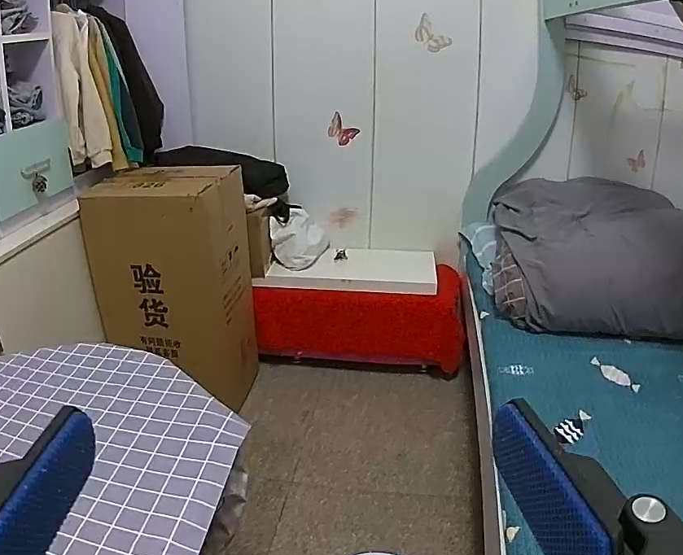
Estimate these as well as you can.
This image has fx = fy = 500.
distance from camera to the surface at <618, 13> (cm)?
Close to 155.3 centimetres.
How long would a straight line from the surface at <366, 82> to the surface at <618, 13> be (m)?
The distance is about 1.084 metres.
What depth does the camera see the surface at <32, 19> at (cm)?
I'd estimate 128.6 centimetres.
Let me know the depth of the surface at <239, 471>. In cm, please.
About 69.8 centimetres from the camera.
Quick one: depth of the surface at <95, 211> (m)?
Approximately 1.418 metres.
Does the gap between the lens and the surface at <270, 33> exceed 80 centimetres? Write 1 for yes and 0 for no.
1
